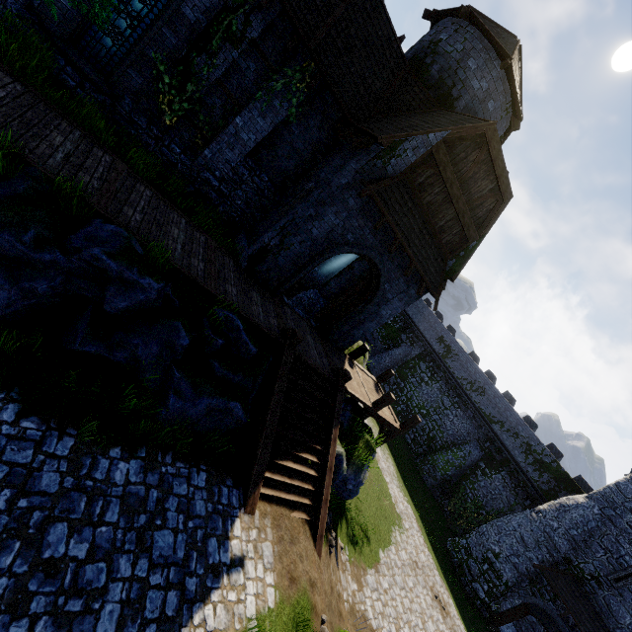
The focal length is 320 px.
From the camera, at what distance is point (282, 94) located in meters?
10.3

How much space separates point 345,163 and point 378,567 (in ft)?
55.2

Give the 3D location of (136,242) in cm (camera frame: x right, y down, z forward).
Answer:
(-351, -144, 618)

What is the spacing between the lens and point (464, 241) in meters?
12.5

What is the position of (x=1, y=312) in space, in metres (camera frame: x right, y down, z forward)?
(-5.17, -0.06, 5.19)

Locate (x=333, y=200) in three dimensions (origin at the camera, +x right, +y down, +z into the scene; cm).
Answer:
(55, -364, 999)

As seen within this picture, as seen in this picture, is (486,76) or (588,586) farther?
(588,586)

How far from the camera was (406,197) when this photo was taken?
10.4 m

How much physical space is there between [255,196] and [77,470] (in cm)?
1010

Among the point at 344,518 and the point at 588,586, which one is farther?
the point at 588,586

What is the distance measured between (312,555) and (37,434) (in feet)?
24.1

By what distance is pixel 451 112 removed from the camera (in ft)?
37.3

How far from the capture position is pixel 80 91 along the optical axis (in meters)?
8.89

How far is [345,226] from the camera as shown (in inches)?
422

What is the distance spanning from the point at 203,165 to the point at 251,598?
1210cm

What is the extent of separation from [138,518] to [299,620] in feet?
15.3

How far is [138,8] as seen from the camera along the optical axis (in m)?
8.72

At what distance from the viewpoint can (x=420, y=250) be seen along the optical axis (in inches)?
453

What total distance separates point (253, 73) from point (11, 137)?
23.5 ft

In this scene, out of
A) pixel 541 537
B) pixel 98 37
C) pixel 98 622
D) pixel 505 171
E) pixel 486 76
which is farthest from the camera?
pixel 541 537

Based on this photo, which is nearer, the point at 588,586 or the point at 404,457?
the point at 588,586

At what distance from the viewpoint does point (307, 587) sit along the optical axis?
7.86 m

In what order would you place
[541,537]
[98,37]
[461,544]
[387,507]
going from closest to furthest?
[98,37] → [387,507] → [541,537] → [461,544]
